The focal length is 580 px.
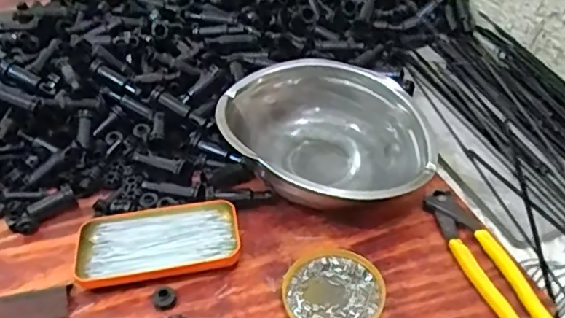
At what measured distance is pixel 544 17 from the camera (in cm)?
71.0

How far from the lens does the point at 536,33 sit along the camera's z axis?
729 millimetres

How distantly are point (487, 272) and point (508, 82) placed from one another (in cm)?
31.1

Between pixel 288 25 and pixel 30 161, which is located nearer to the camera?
pixel 30 161

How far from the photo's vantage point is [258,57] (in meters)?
0.713

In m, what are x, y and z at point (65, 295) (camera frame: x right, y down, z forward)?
(-0.187, 0.117, 0.496)

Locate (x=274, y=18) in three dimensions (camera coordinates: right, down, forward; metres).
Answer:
(-0.011, -0.190, 0.783)

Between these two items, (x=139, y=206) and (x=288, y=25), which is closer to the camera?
(x=139, y=206)

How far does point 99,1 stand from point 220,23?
165 mm

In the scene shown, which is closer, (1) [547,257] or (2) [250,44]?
(1) [547,257]

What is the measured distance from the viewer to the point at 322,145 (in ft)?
2.032

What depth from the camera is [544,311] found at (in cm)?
46.9

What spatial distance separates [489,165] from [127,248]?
1.254ft

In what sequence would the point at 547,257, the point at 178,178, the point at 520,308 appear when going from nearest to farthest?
the point at 520,308
the point at 547,257
the point at 178,178

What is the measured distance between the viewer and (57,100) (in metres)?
0.613

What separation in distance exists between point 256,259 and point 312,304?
72 millimetres

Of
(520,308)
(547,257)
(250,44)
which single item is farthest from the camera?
(250,44)

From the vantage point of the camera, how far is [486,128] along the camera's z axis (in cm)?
66.7

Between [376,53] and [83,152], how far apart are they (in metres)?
0.394

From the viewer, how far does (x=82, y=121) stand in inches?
23.95

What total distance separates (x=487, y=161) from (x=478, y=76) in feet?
0.529

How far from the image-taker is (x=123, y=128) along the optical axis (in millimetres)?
645

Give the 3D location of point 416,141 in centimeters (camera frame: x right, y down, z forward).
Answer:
(13.2, -1.8, 56.8)
